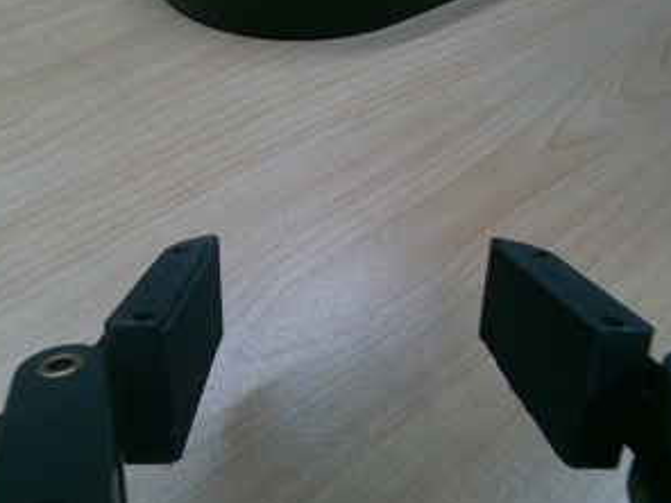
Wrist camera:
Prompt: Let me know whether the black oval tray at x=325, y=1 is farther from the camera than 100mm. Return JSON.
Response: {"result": true}

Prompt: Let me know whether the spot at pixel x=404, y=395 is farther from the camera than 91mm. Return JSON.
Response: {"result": true}

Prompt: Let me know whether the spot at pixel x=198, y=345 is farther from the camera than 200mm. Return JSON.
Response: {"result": false}

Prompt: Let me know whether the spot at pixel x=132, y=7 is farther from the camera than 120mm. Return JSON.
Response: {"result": true}

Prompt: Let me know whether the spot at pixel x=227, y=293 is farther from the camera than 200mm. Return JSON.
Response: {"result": false}

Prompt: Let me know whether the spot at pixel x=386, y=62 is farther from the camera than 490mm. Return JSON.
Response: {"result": false}

